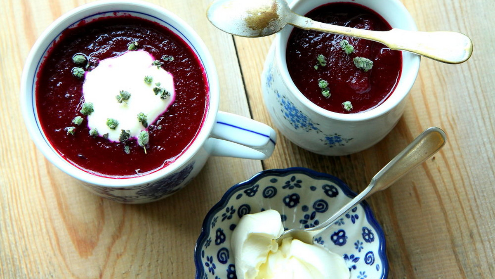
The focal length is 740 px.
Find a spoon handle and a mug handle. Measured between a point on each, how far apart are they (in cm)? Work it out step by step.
Spoon handle: at (403, 40), depth ≈ 35.9 cm
Mug handle: at (241, 138), depth ≈ 36.4 cm
Difference in the image plane ≈ 9.1 cm
Depth difference = 36.4 - 35.9 = 0.5 cm
Total distance = sqrt(difference in the image plane^2 + depth difference^2) = sqrt(9.1^2 + 0.5^2) = 9.1 cm
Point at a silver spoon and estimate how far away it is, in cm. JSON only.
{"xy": [380, 179], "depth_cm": 39.8}
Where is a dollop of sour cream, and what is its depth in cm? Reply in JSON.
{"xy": [131, 83], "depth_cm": 35.6}
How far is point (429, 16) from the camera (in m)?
0.434
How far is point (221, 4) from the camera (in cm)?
37.3
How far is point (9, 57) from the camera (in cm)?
42.0
